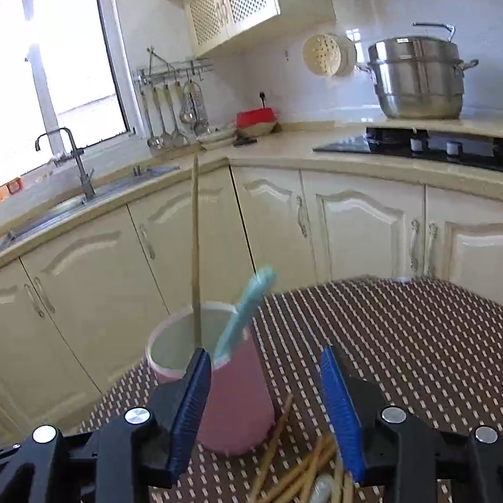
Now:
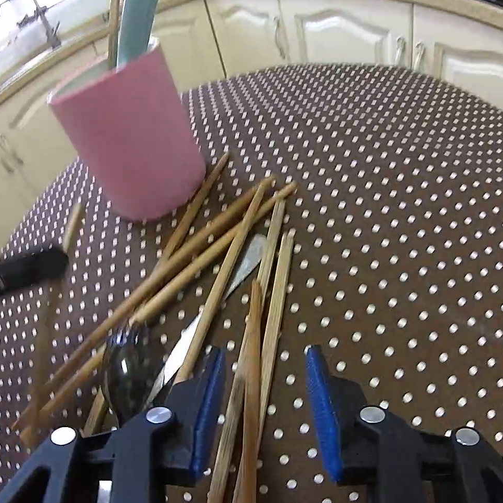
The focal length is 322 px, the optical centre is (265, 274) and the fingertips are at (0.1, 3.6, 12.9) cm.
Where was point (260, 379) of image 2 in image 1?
out of view
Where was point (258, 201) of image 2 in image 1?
[322, 450]
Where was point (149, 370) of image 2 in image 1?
out of view
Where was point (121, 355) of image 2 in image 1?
out of view
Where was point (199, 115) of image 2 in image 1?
[260, 351]
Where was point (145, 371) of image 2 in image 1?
out of view
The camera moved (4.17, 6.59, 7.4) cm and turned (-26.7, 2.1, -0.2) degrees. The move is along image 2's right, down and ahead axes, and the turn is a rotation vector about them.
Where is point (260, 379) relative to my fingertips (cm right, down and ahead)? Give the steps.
Match in image 1: out of view, so can't triangulate
Estimated depth ≈ 13.7 cm
Right of the camera = (x − centre x) × depth / focal length = (260 − 265) × 13.7 / 322 = -0.2 cm
Down from the camera = (y − centre y) × depth / focal length = (379 − 274) × 13.7 / 322 = 4.5 cm
Offset = (right, down, depth) − fingertips = (-0.2, 4.5, 13.7) − (0.1, 3.6, 12.9) = (-0.3, 0.9, 0.8) cm
Would the fingertips close on that exact spot? maybe
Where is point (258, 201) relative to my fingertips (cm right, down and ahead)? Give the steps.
Match in image 1: (322, 450)
Lens distortion: too large to triangulate
Estimated depth ≈ 18.8 cm
Right of the camera = (x − centre x) × depth / focal length = (258 − 265) × 18.8 / 322 = -0.4 cm
Down from the camera = (y − centre y) × depth / focal length = (201 − 274) × 18.8 / 322 = -4.3 cm
Offset = (right, down, depth) − fingertips = (-0.4, -4.3, 18.8) − (0.1, 3.6, 12.9) = (-0.5, -7.9, 5.9) cm
Would the fingertips close on that exact spot? no
